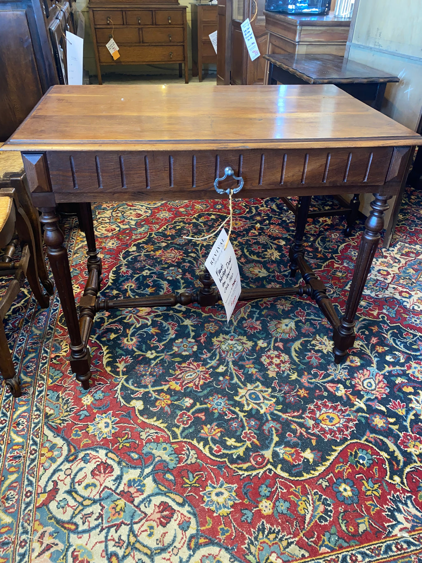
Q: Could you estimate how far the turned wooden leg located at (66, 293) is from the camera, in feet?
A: Roughly 5.4 feet
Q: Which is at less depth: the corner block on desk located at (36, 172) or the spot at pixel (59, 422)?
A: The corner block on desk located at (36, 172)
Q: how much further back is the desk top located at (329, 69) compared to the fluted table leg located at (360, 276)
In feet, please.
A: Roughly 2.3 feet
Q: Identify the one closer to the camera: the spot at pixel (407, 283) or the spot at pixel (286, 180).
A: The spot at pixel (286, 180)
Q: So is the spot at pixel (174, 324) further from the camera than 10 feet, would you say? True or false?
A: False
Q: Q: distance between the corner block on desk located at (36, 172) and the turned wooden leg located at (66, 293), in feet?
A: Roughly 1.2 feet
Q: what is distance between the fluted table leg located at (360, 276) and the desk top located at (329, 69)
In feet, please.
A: Roughly 3.7 feet
